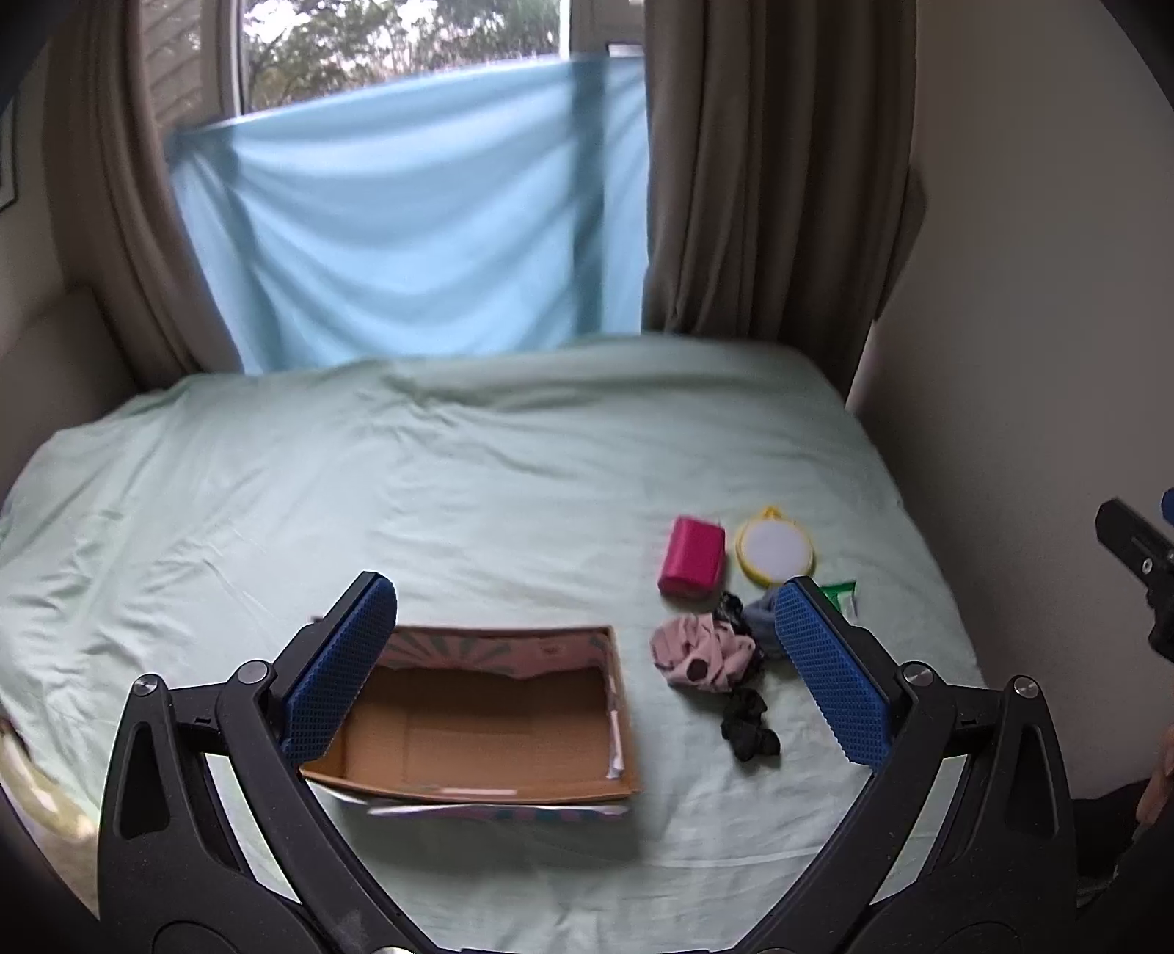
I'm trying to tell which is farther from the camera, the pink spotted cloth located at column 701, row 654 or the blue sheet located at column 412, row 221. The blue sheet.
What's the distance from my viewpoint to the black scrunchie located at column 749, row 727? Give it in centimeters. 38.7 cm.
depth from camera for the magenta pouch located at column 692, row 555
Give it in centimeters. 54.2 cm.
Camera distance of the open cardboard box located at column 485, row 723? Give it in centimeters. 40.6 cm.
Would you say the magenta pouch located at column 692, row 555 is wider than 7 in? No.
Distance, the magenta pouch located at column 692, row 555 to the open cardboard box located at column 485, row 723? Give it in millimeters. 316 mm.
